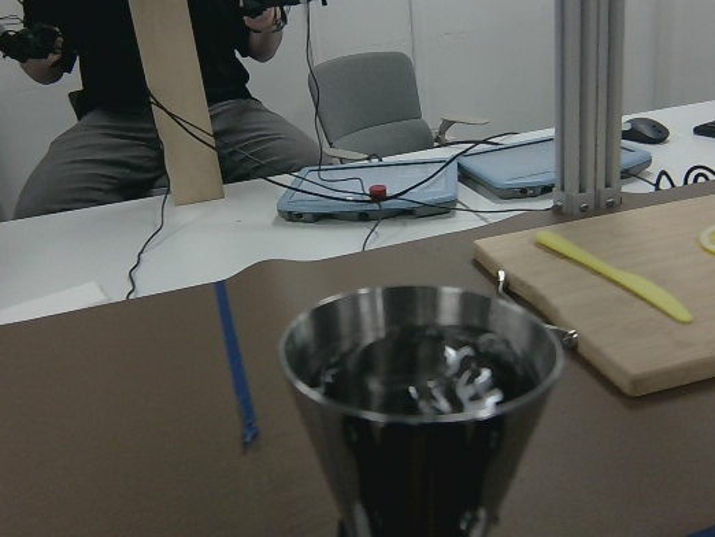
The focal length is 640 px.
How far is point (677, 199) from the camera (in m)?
0.68
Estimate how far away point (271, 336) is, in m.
0.51
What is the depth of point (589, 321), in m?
0.45
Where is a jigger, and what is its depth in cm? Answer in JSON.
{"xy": [423, 382], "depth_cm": 13.3}
